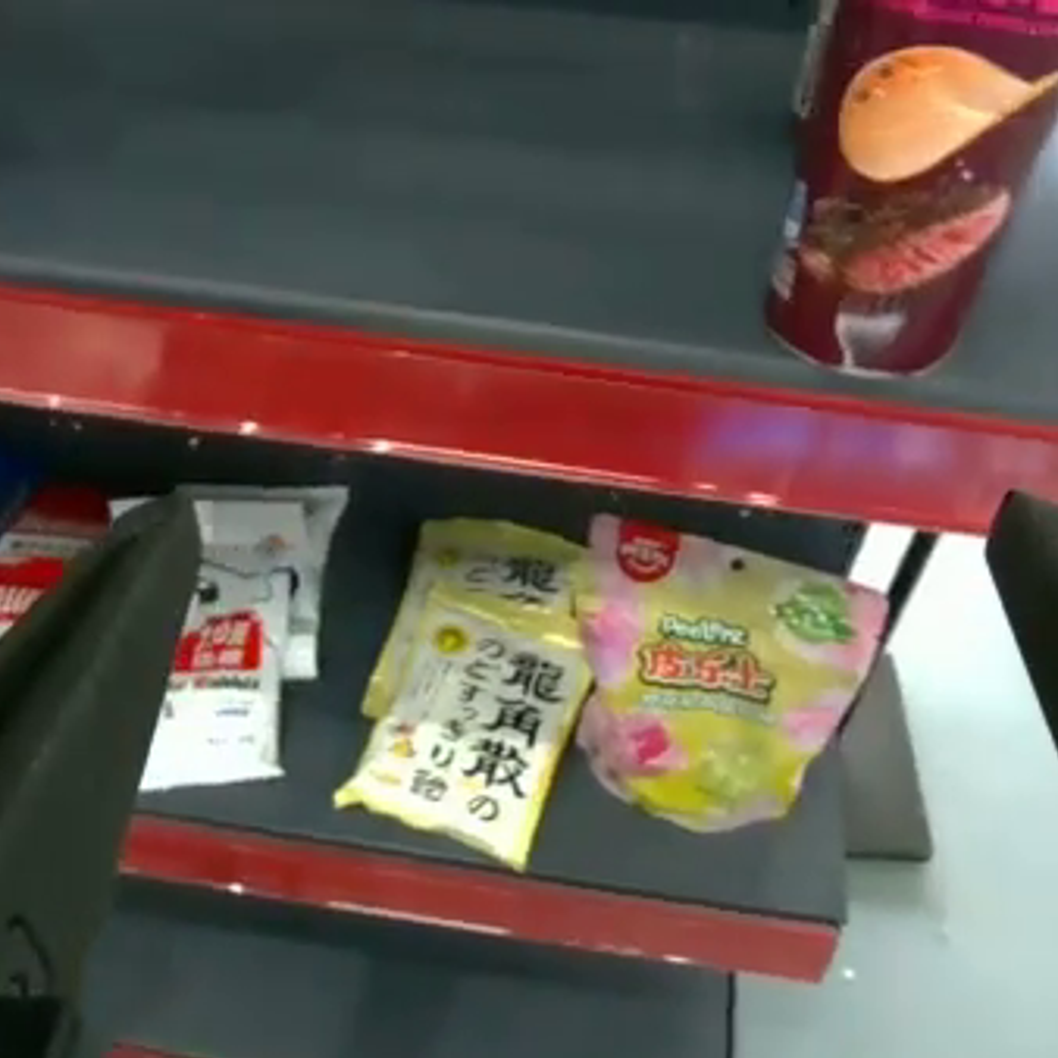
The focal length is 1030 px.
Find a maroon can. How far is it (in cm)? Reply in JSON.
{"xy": [940, 76], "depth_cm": 26.8}
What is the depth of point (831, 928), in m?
0.67
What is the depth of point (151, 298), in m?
0.35
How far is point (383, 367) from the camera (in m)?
0.35
